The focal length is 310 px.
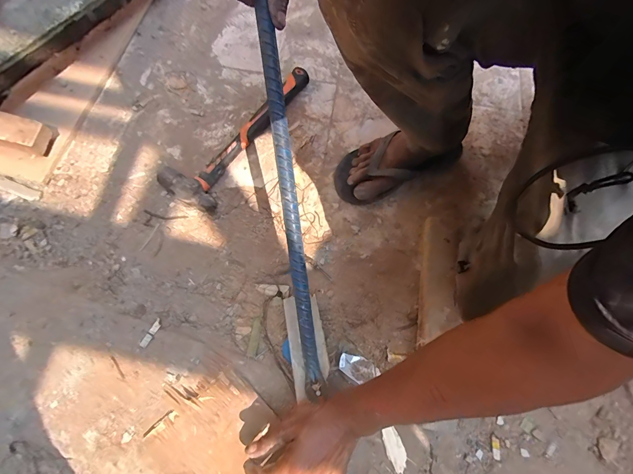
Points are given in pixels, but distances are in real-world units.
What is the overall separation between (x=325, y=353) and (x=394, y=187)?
320 millimetres

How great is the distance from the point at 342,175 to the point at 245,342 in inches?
13.19

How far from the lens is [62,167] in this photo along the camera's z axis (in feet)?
1.881

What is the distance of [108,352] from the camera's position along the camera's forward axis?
46.3cm

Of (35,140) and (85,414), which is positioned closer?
(85,414)

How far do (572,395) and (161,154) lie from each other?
66.8cm

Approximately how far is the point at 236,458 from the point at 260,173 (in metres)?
0.457

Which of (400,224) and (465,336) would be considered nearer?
(465,336)

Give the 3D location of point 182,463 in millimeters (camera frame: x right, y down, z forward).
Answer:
(-179, 304, 414)

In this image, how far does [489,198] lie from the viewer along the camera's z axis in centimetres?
58.6

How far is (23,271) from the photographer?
0.500 m

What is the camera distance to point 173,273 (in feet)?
1.773

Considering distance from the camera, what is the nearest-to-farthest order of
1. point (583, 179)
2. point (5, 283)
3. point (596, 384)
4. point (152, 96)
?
point (596, 384)
point (583, 179)
point (5, 283)
point (152, 96)

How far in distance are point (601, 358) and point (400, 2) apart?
25.3 centimetres

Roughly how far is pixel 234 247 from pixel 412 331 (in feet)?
1.105

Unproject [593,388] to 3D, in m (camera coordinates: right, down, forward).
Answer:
(0.181, 0.099, 0.202)

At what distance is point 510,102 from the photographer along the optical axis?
2.123 feet

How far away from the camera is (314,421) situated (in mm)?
365

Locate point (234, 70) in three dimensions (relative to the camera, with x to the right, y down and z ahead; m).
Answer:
(-0.180, -0.366, 0.676)

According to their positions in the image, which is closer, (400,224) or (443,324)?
(443,324)

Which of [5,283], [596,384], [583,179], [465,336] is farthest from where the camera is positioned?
[5,283]

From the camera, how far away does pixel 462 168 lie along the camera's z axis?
60.2cm

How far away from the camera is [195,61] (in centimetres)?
67.5
